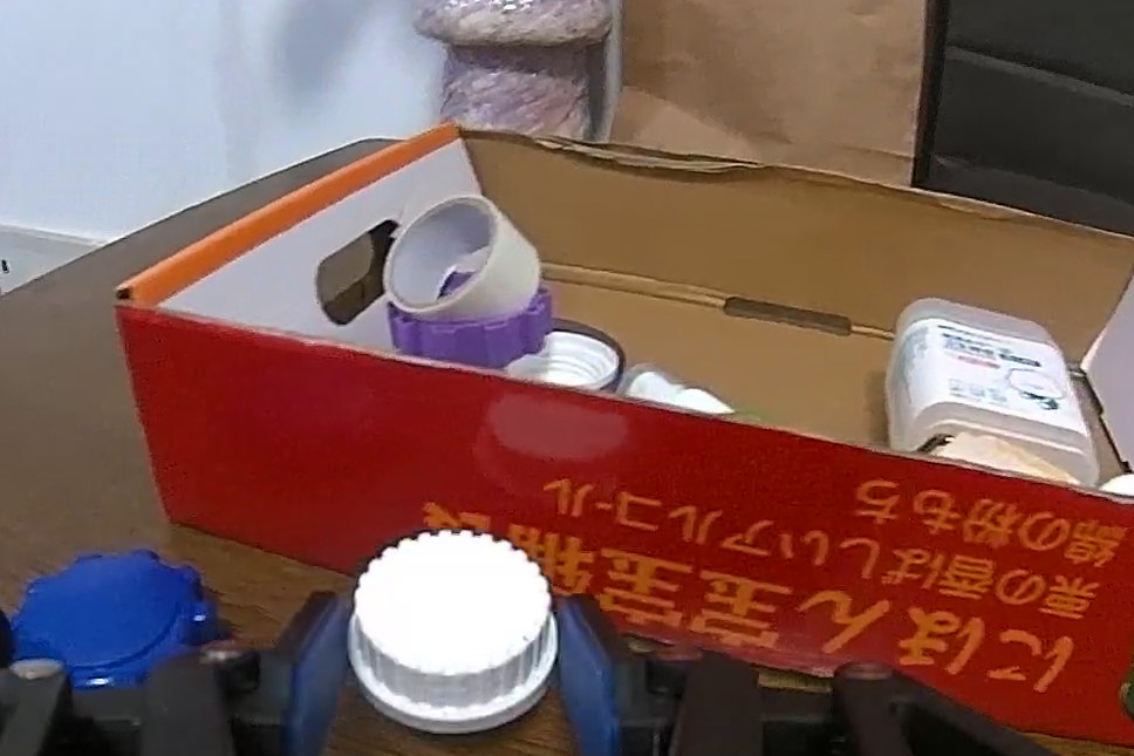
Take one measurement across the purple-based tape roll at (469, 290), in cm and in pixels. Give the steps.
Real size ≈ 5.2 cm
Edge pixels: (385, 300), (541, 270)
Size in the image = √((541 - 385)² + (300 - 270)²) = 159 px
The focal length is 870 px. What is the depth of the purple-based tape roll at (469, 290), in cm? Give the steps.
Depth = focal length · real size / size in the image = 870 · 5.2 / 159 = 28.5 cm
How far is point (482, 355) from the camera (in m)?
0.278
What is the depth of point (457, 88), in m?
0.576
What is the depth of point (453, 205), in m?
0.288
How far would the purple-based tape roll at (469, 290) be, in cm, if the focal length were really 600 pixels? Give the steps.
Depth = focal length · real size / size in the image = 600 · 5.2 / 159 = 19.6 cm
